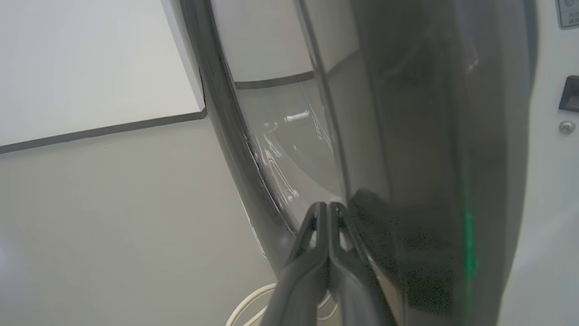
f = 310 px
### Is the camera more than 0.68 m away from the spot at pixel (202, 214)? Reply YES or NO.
YES

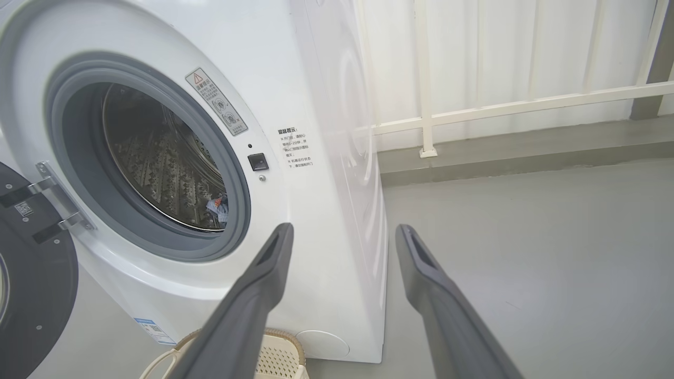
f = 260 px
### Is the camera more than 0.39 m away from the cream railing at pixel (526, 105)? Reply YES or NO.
YES

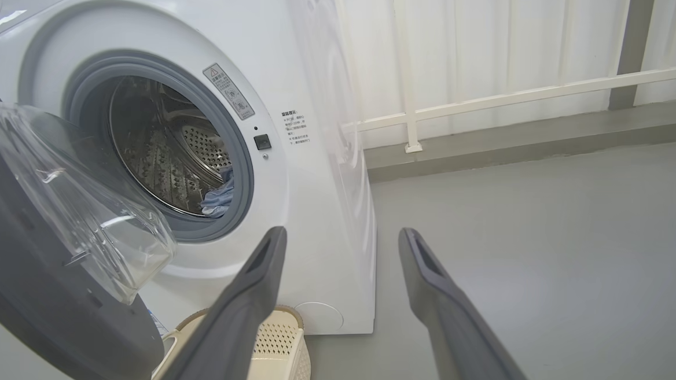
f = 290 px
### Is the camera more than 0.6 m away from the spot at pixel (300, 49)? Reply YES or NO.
NO

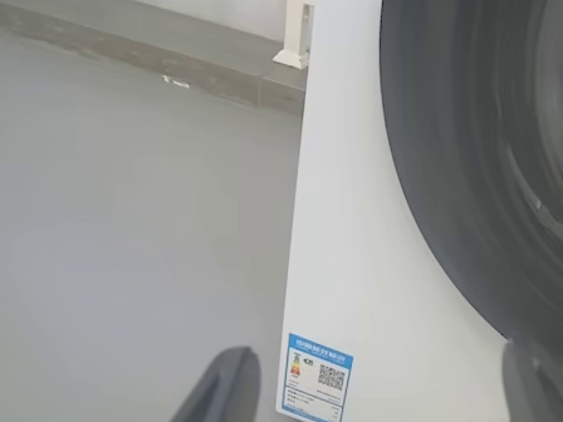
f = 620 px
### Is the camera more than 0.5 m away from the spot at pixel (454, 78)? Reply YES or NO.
NO

